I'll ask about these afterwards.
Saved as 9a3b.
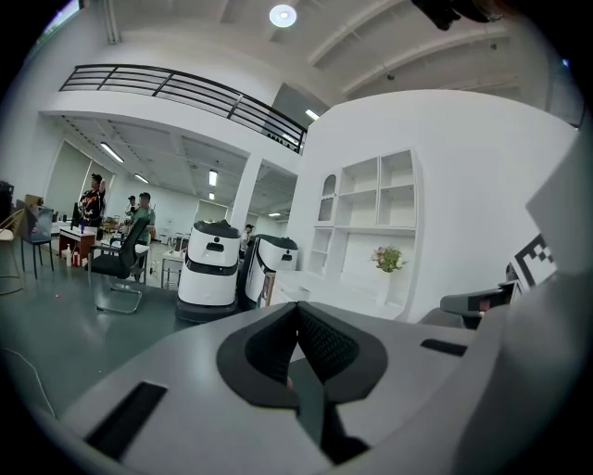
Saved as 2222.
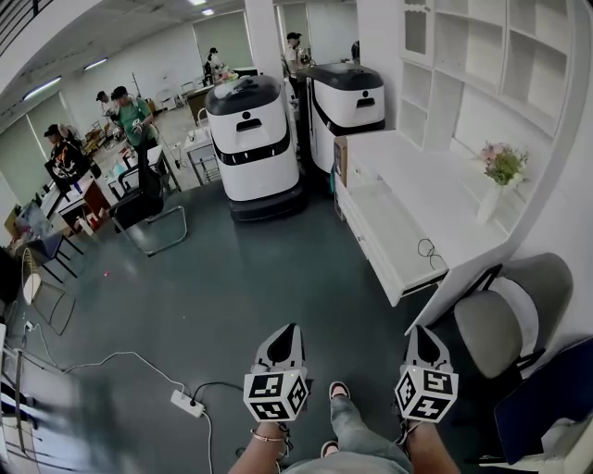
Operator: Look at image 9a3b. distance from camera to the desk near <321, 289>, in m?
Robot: It's 0.92 meters away.
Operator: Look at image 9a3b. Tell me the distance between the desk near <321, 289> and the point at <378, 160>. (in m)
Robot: It comes to 1.15 meters.
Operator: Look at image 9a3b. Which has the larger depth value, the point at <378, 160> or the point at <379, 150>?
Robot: The point at <379, 150>, by depth.
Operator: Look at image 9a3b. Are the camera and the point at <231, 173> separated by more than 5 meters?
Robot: No.
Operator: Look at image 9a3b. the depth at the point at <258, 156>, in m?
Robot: It's about 2.17 meters away.
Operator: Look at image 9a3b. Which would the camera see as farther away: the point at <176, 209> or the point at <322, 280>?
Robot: The point at <176, 209> is further.
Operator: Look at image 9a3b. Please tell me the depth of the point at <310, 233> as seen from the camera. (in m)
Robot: Depth: 1.95 meters.
